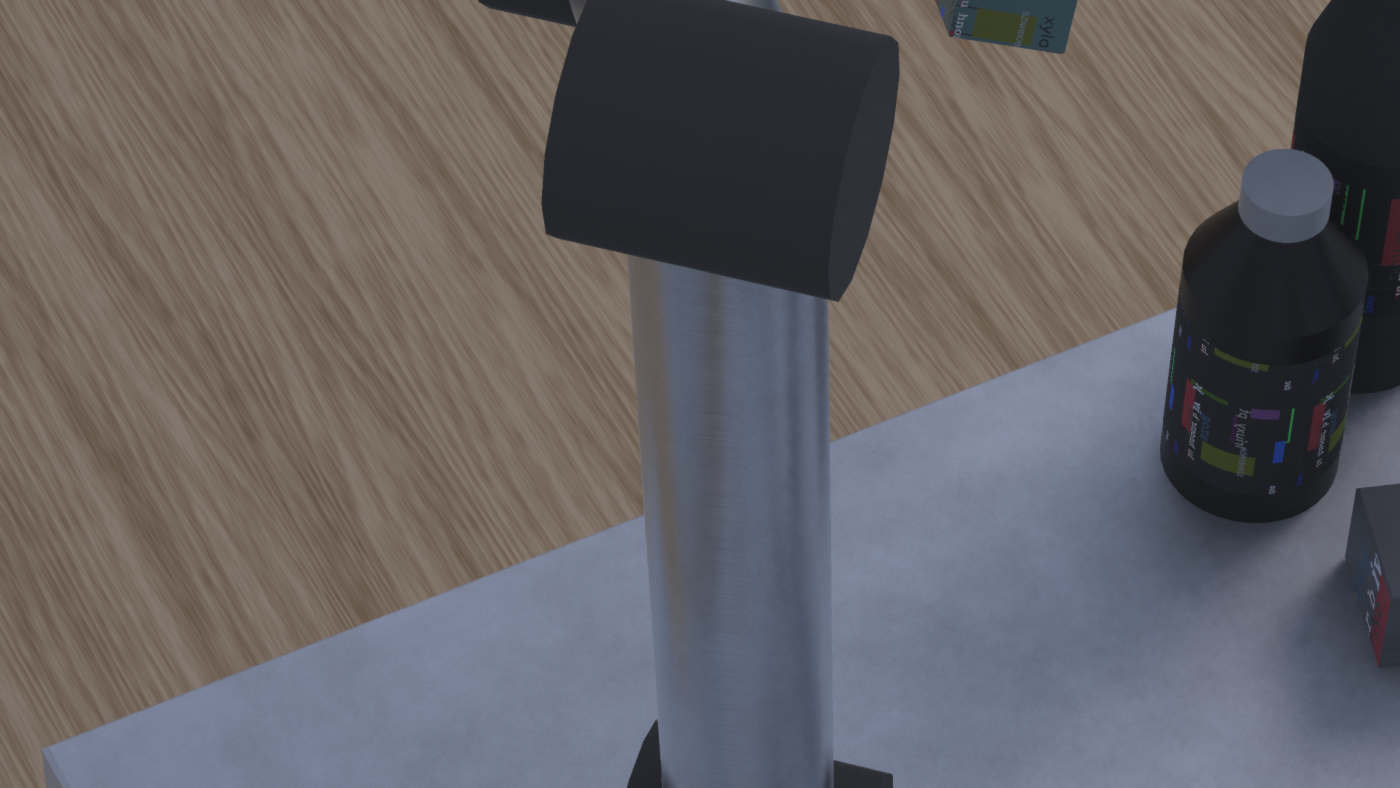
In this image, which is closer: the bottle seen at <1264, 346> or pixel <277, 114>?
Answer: The bottle seen at <1264, 346>
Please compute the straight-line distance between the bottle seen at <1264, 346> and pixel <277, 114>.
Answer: 1.38 m
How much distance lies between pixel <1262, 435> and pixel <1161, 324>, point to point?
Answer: 0.10 m
